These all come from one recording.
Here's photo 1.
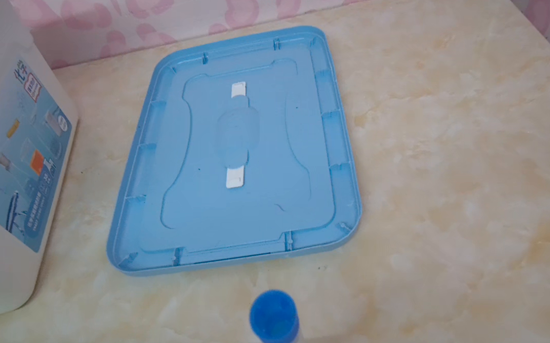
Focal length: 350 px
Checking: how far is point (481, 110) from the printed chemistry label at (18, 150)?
About 47.5 cm.
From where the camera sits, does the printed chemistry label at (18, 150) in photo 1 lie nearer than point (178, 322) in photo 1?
Nope.
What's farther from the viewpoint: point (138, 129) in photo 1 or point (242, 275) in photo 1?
Point (138, 129) in photo 1.
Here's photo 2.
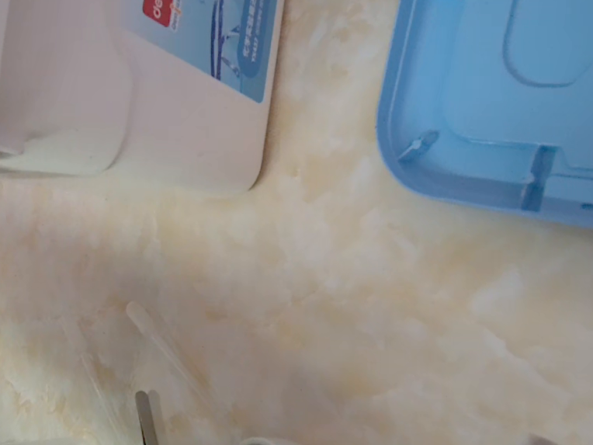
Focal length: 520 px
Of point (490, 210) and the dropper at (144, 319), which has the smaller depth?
Point (490, 210).
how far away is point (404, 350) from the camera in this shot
About 24.2 cm.
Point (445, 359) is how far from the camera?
About 23.0 cm.
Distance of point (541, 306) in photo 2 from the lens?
About 21.3 cm.
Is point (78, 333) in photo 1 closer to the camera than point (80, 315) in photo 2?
Yep.
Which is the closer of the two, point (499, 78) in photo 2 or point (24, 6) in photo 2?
Point (24, 6) in photo 2.
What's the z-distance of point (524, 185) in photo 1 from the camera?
About 30.2 cm.
